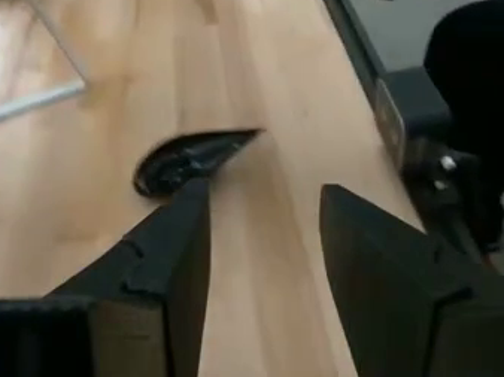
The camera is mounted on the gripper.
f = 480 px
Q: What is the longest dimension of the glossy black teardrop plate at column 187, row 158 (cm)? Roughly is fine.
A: 9
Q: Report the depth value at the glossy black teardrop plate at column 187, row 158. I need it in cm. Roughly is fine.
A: 33
